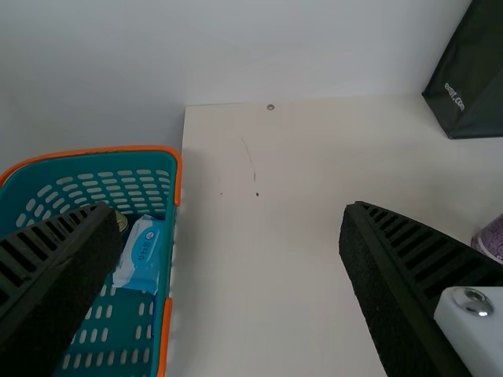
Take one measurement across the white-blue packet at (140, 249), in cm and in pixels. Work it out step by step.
True span ≈ 13.6 cm
Edges: (133, 289), (147, 215)
Span in the image = √((147 − 133)² + (289 − 215)²) = 75 px
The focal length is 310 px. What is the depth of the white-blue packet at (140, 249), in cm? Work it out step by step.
Depth = focal length × true span ÷ span in the image = 310 × 13.6 ÷ 75 = 56.2 cm
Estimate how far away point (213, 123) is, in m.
0.581
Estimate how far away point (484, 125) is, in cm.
53.3
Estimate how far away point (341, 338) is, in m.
0.369
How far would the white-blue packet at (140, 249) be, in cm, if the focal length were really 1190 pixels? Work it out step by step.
Depth = focal length × true span ÷ span in the image = 1190 × 13.6 ÷ 75 = 215.8 cm
